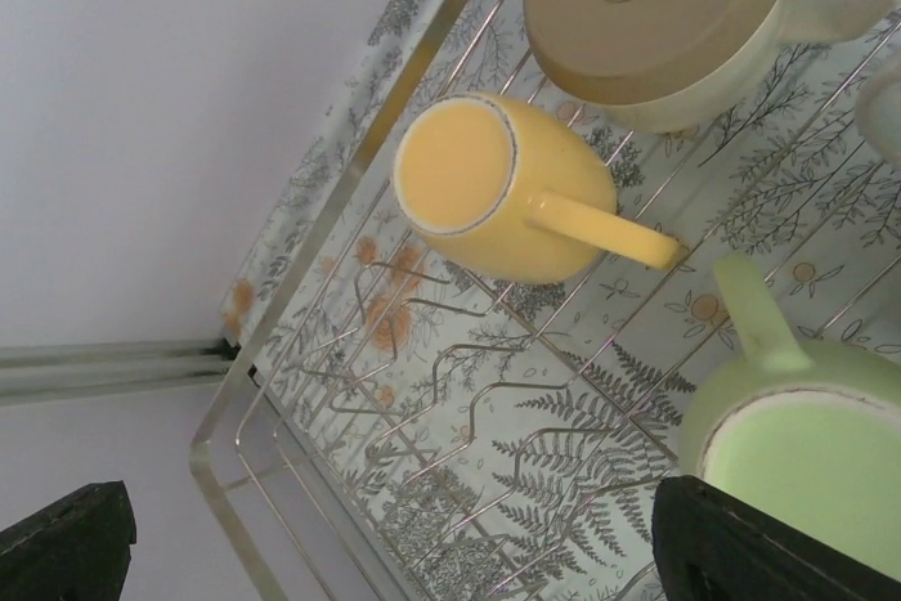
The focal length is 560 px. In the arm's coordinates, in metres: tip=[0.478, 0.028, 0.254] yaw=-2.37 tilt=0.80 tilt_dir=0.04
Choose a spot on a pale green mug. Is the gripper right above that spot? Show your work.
Pale green mug: at (821, 438)
Where the gripper would land: (676, 392)
Offset right in the image ≈ 0.058 m
Offset up in the image ≈ 0.001 m
Image right, in the arm's axes = (cos(yaw), sin(yaw)) = (cos(-2.37), sin(-2.37)) = (-0.717, -0.697)
Image up, in the arm's axes = (-sin(yaw), cos(yaw)) = (0.697, -0.717)
Move = offset right × image right + offset up × image up = 0.058 × (-0.717, -0.697) + 0.001 × (0.697, -0.717) = (-0.041, -0.041) m
Target = tip + move = (0.478, 0.028) + (-0.041, -0.041) = (0.437, -0.013) m
Length of the move = √((-0.041)² + (-0.041)²) = 0.058 m
Lined up (within 0.02 m)? 0.058 ≥ 0.02, so no
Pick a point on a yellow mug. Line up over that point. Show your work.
Yellow mug: at (500, 180)
Where the gripper would land: (676, 392)
Offset right in the image ≈ -0.031 m
Offset up in the image ≈ 0.087 m
Image right, in the arm's axes = (cos(yaw), sin(yaw)) = (cos(-2.37), sin(-2.37)) = (-0.717, -0.697)
Image up, in the arm's axes = (-sin(yaw), cos(yaw)) = (0.697, -0.717)
Move = offset right × image right + offset up × image up = -0.031 × (-0.717, -0.697) + 0.087 × (0.697, -0.717) = (0.083, -0.041) m
Target = tip + move = (0.478, 0.028) + (0.083, -0.041) = (0.561, -0.013) m
Length of the move = √(0.083² + (-0.041)²) = 0.093 m
Lined up already (within 0.02 m)? 0.093 ≥ 0.02, so no
